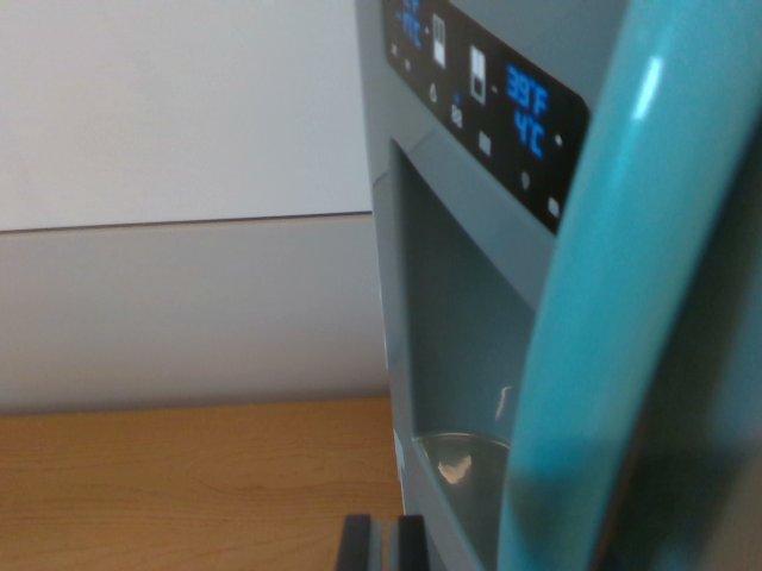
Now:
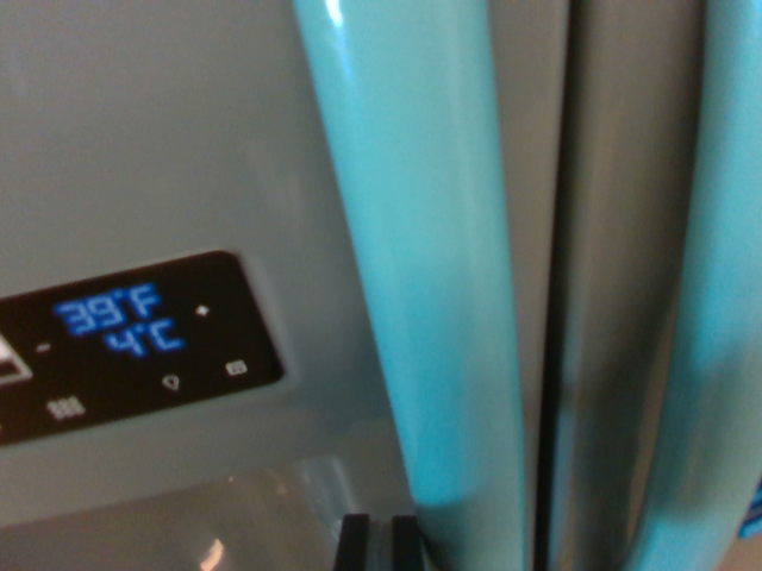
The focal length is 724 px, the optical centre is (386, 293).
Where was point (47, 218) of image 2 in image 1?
out of view
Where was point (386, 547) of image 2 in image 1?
on the gripper
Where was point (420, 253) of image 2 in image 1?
out of view
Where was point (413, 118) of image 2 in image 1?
out of view
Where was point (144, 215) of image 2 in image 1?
out of view
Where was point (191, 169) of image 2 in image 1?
out of view
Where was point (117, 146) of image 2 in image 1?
out of view
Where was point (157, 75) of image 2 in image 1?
out of view
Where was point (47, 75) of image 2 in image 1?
out of view
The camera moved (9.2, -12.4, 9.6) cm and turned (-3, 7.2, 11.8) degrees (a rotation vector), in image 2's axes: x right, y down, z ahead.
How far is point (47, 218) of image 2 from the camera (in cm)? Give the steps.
Match in image 1: out of view, so can't triangulate
Depth by eye ≈ 12.9 cm
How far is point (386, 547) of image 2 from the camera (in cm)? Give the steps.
Match in image 1: it moves with the camera, so can't triangulate
Depth by eye ≈ 13.1 cm
